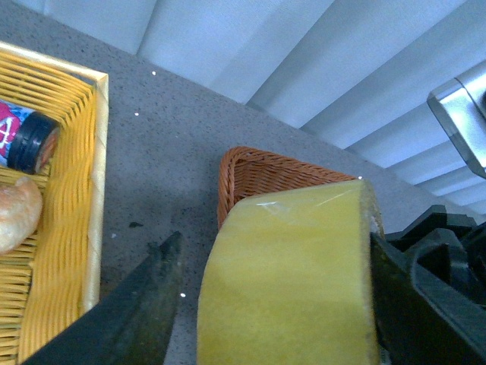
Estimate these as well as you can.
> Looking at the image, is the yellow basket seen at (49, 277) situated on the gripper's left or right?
Compared with the jaws, the yellow basket seen at (49, 277) is off to the left.
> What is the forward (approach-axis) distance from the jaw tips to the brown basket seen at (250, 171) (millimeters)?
The fingertips would draw even with the brown basket seen at (250, 171) after a forward move of 257mm.
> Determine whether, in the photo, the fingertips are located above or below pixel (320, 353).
In the photo, the fingertips are above pixel (320, 353).
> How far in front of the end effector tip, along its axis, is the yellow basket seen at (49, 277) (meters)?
The approach depth from the fingertips to the yellow basket seen at (49, 277) is about 0.080m.
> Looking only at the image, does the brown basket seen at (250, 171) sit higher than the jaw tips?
Yes.
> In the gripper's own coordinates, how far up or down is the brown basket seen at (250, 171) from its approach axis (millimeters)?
The up/down move of the end effector in its own frame that lines it up with the brown basket seen at (250, 171) is 105mm down.
